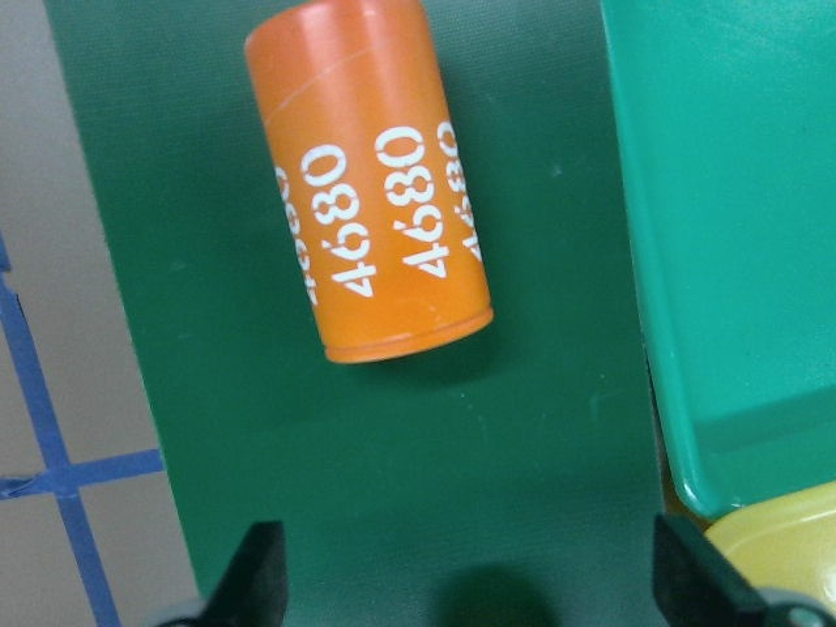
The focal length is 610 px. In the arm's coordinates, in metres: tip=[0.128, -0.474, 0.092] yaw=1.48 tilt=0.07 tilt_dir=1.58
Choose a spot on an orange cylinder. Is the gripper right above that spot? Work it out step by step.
Orange cylinder: at (344, 71)
Spot straight below the gripper: (453, 493)
Error right in the picture ≈ -0.026 m
Error up in the picture ≈ 0.113 m
Picture right, in the arm's axes = (cos(yaw), sin(yaw)) = (cos(1.48), sin(1.48)) = (0.091, 0.996)
Picture up, in the arm's axes = (-sin(yaw), cos(yaw)) = (-0.996, 0.091)
Move = error right × picture right + error up × picture up = -0.026 × (0.091, 0.996) + 0.113 × (-0.996, 0.091) = (-0.115, -0.016) m
Goal = tip + move = (0.128, -0.474) + (-0.115, -0.016) = (0.013, -0.490) m
Length of the move = √((-0.115)² + (-0.016)²) = 0.116 m
Lined up (within 0.02 m)? 0.116 ≥ 0.02, so no
